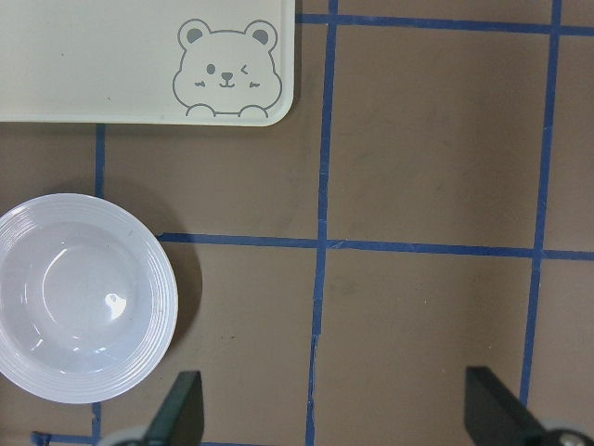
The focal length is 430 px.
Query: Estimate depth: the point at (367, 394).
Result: 19.2 inches
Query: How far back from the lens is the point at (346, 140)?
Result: 18.4 inches
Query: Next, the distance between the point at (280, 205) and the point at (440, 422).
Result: 12.1 inches
